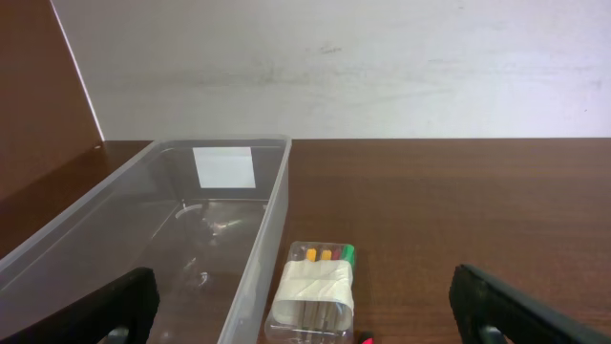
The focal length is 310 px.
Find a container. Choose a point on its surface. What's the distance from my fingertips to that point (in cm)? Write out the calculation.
Where the fingertips would meet: at (303, 282), depth ≈ 9.5 cm
Container: at (310, 316), depth ≈ 27.2 cm
Ahead = object depth - fingertip depth = 27.2 - 9.5 = 17.7 cm
Right of the fingertips ≈ 0.5 cm
Down from the fingertips ≈ 9.3 cm
Total distance = sqrt(ahead^2 + right^2 + down^2) = sqrt(17.7^2 + 0.5^2 + 9.3^2) = 20.0 cm
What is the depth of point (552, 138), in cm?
57.7
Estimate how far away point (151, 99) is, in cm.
65.1
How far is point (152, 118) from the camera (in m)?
0.672
